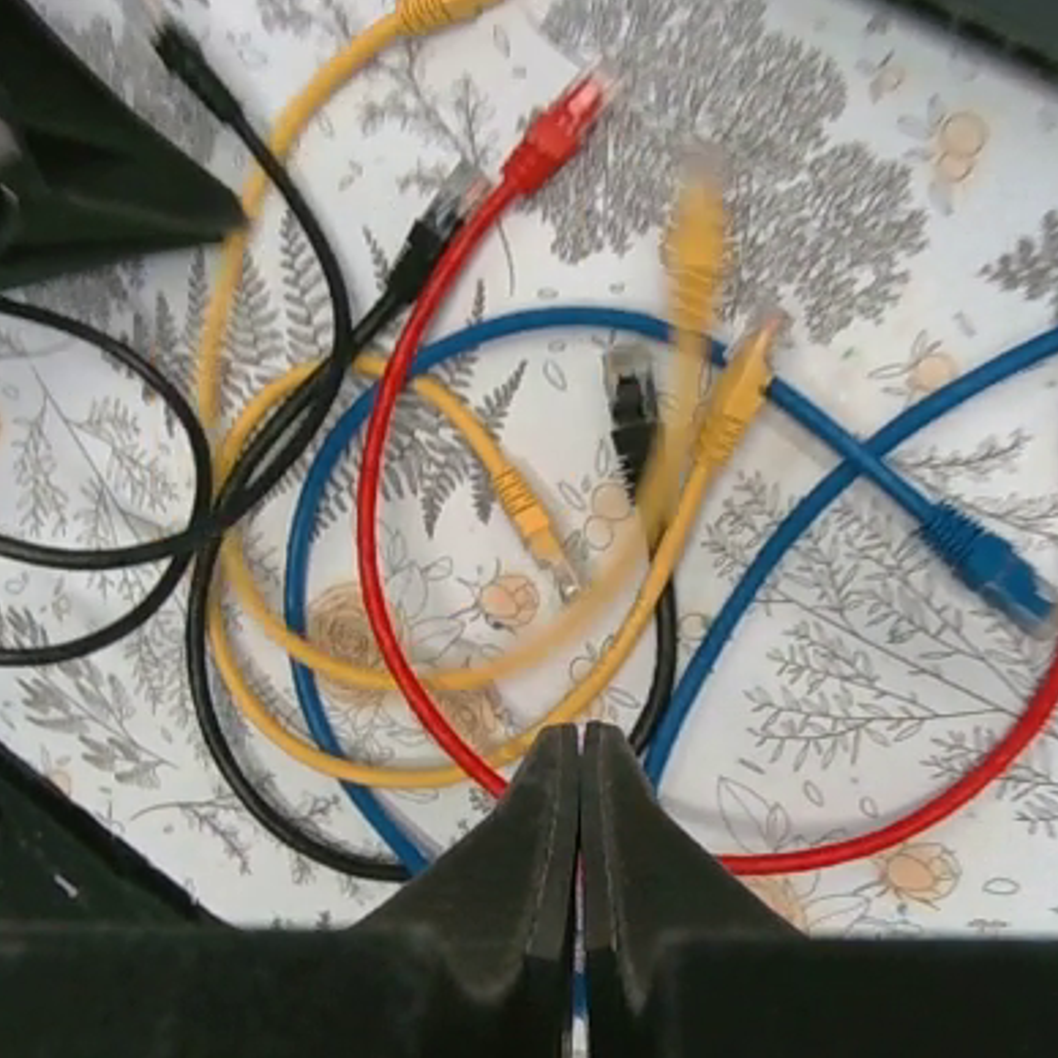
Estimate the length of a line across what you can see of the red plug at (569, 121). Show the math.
Actual span ≈ 4.1 cm
Edge pixels: (507, 183), (610, 81)
Span in the image = √((610 - 507)² + (183 - 81)²) = 145 px
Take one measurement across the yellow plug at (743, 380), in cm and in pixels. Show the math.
Actual span ≈ 4.4 cm
Edge pixels: (714, 465), (766, 316)
Span in the image = √((766 - 714)² + (465 - 316)²) = 158 px
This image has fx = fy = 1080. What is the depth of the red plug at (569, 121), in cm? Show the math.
Distance from the camera = focal length × actual span / span in the image = 1080 × 4.1 / 145 = 30.5 cm
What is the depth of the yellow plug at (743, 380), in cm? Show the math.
Distance from the camera = focal length × actual span / span in the image = 1080 × 4.4 / 158 = 30.1 cm
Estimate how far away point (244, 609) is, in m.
0.357
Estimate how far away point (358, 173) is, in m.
0.329
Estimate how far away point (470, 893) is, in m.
0.087
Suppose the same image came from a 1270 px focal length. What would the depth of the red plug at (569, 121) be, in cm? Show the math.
Distance from the camera = focal length × actual span / span in the image = 1270 × 4.1 / 145 = 35.9 cm
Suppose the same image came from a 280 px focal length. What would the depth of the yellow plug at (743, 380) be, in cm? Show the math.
Distance from the camera = focal length × actual span / span in the image = 280 × 4.4 / 158 = 7.8 cm
